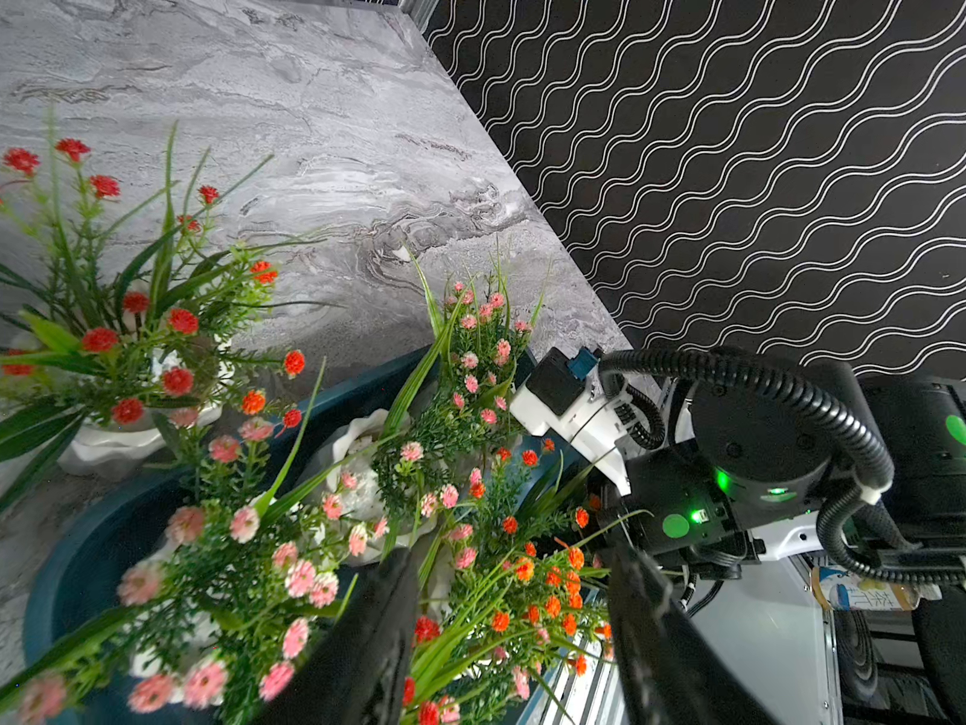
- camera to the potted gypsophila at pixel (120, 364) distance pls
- Approx. 160 mm.
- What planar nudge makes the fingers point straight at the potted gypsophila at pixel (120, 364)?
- 157 mm left / 10 mm up.
